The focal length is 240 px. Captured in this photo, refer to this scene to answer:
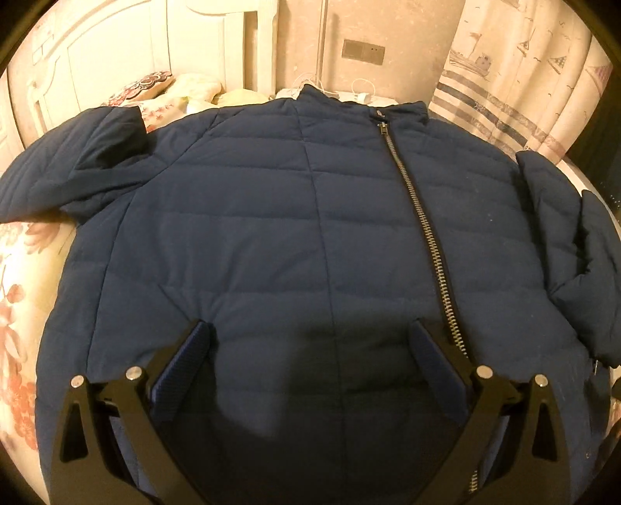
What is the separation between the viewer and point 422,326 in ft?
0.331

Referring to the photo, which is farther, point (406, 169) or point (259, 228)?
point (406, 169)

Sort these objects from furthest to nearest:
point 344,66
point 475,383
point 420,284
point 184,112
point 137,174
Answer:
point 344,66 > point 184,112 > point 137,174 > point 420,284 > point 475,383

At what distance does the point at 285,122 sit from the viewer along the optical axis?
236mm

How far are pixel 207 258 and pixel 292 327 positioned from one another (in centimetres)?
6.6

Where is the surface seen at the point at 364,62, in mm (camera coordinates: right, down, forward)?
(224, -791, 726)

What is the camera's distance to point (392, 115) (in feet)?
0.863

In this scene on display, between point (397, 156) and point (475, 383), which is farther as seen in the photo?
point (397, 156)

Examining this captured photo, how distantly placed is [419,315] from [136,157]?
26.1 cm

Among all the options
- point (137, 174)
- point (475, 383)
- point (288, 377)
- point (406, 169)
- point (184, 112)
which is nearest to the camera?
point (475, 383)

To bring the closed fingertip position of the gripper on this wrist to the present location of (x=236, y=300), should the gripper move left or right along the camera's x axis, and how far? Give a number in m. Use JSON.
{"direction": "left", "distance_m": 0.039}

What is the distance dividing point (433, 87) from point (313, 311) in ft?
3.882

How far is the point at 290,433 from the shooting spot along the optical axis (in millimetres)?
86

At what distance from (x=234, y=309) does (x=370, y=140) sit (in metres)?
0.219

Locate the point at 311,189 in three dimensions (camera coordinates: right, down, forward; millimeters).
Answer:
(2, -51, 178)

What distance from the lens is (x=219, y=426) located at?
0.278ft

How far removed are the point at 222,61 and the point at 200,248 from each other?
952 millimetres

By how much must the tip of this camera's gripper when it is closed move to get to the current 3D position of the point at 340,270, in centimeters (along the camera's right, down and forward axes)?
(1.9, -2.7, 0.9)

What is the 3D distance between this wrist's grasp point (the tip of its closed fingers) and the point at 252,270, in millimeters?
42

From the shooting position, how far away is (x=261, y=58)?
2.182 feet

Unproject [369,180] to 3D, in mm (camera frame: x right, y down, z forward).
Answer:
(51, -64, 192)

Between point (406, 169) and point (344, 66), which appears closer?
point (406, 169)

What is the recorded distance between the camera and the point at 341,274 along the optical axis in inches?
5.42

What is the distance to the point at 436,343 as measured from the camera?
87 mm

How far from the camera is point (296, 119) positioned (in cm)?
24.2

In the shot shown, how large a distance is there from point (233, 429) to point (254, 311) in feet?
0.204

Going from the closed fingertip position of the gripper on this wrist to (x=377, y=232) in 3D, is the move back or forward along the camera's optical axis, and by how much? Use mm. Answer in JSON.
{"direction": "forward", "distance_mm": 29}
